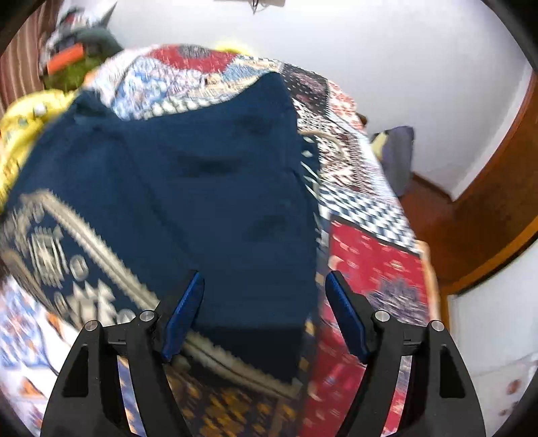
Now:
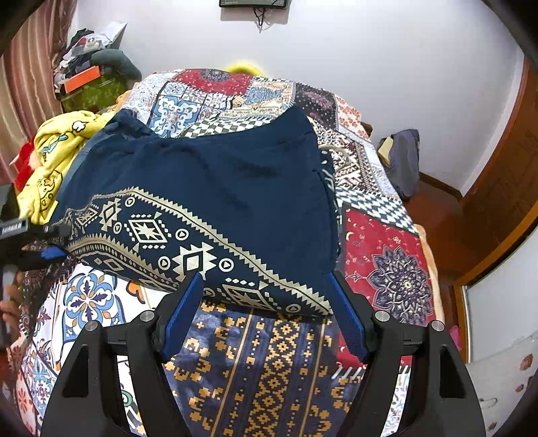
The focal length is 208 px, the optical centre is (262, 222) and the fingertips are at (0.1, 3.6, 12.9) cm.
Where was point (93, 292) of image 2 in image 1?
[19, 314]
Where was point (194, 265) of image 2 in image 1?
[92, 314]
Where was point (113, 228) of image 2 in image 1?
[21, 246]
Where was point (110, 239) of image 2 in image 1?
[20, 259]
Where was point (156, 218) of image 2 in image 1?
[56, 239]
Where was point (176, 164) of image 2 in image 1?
[103, 156]
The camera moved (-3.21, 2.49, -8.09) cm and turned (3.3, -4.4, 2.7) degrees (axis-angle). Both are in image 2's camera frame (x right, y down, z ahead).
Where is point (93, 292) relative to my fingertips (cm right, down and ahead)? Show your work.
Same point in image 1: (19, 314)
Lens distortion: too large to triangulate
Depth: about 16.1 cm
Right of the camera: about -18.4 cm
Down from the camera: about 7.7 cm
Offset = (right, down, depth) - fingertips = (-18.4, 7.7, 16.1) - (0.1, 3.6, 12.9) = (-18.5, 4.1, 3.2) cm
Is that point where the fingertips would close? no
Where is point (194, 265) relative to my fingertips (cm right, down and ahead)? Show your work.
Same point in image 1: (92, 314)
Lens distortion: too large to triangulate
Depth: about 16.2 cm
Right of the camera: about -5.5 cm
Down from the camera: about 3.5 cm
Offset = (right, down, depth) - fingertips = (-5.5, 3.5, 16.2) - (0.1, 3.6, 12.9) = (-5.6, -0.1, 3.3) cm
Is that point where the fingertips would close? no
